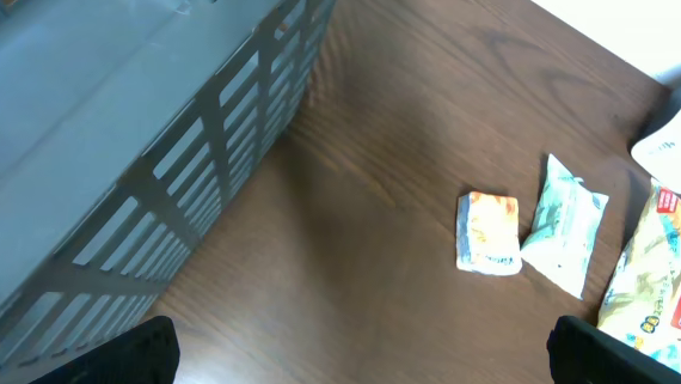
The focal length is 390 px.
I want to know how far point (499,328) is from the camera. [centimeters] It's roughly 36 centimeters from the lens.
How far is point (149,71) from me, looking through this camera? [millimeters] Maybe 87 millimeters.
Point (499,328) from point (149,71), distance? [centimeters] Roughly 37 centimeters in a straight line.
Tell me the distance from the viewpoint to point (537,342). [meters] It's roughly 0.36 meters from the lens.
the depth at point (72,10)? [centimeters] It's about 34 centimeters away.
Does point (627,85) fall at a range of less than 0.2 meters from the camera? no
